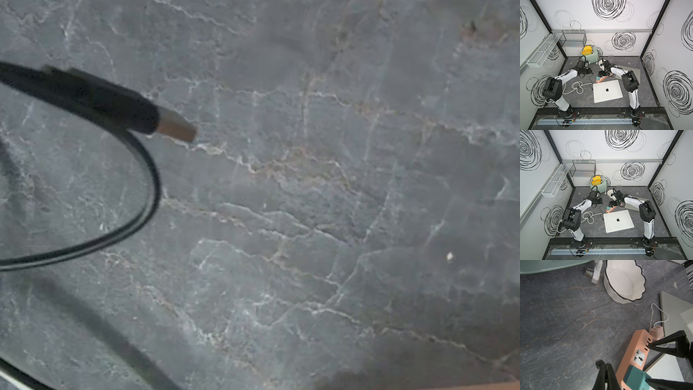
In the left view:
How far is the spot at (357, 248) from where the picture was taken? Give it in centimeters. 16.6 cm
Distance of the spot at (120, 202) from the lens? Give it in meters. 0.240 m
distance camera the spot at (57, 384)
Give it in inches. 10.2 in
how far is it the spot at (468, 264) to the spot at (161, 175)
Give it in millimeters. 128 mm
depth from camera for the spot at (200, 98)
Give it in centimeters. 21.5 cm
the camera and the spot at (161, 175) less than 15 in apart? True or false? true
